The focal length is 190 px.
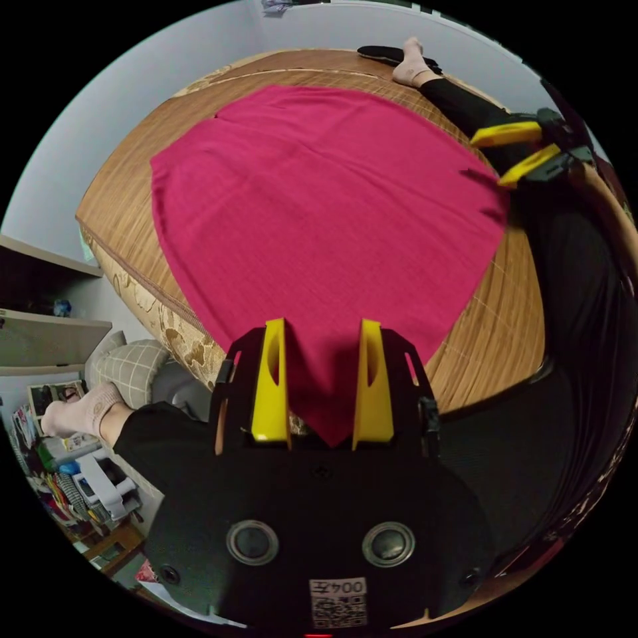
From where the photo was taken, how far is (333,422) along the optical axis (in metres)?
0.271

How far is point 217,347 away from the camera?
297 millimetres

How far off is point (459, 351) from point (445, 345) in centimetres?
3.4

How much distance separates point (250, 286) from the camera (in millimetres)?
294

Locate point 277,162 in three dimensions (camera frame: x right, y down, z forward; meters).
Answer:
(-0.099, -0.357, 0.313)

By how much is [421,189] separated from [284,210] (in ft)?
0.952

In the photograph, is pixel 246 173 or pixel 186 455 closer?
pixel 186 455

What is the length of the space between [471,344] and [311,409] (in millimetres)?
308

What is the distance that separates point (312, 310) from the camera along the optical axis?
11.37 inches

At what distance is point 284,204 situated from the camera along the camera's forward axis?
305 millimetres

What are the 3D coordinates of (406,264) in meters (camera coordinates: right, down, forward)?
(0.144, -0.103, 0.293)

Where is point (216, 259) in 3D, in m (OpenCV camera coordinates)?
(-0.195, -0.120, 0.301)

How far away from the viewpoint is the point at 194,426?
0.300 metres

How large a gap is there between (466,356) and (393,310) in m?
0.169

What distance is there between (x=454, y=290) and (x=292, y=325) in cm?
29.4

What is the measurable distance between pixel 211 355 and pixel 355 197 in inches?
15.46

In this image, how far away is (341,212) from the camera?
0.301 meters

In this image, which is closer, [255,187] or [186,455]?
[186,455]

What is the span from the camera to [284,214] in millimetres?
303

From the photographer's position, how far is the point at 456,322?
0.284 m
